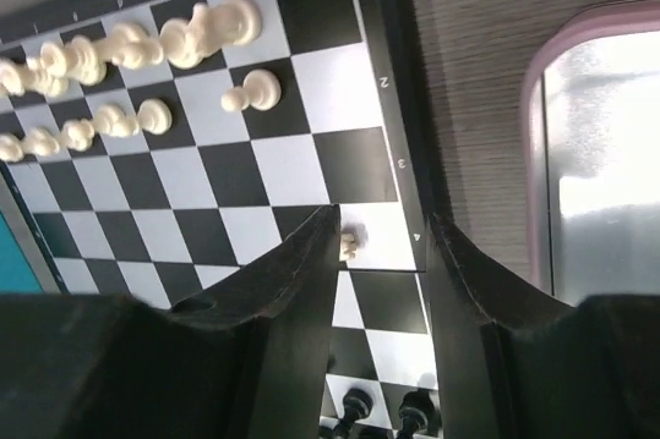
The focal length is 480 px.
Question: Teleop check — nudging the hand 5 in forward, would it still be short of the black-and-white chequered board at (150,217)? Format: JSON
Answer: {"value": false}

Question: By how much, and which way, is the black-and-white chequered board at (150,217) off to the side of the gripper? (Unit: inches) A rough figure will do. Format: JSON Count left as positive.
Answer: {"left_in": 5}

